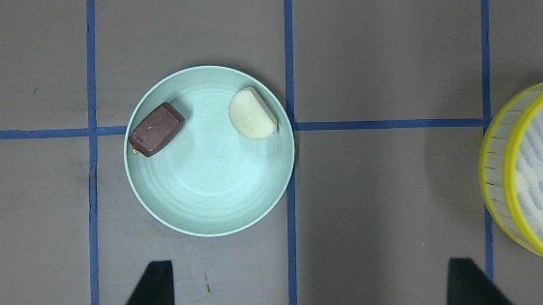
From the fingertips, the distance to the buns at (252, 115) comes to 35cm.
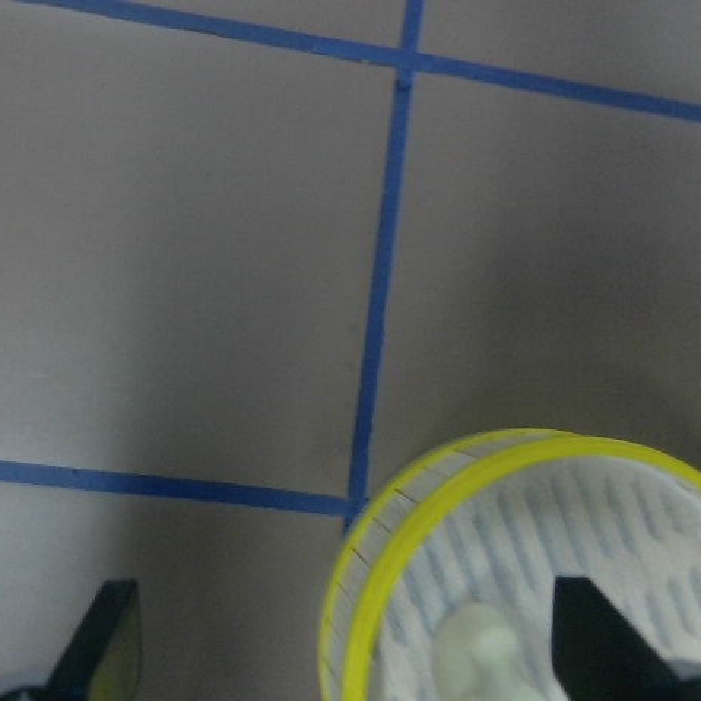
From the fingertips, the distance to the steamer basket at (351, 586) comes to 16cm.
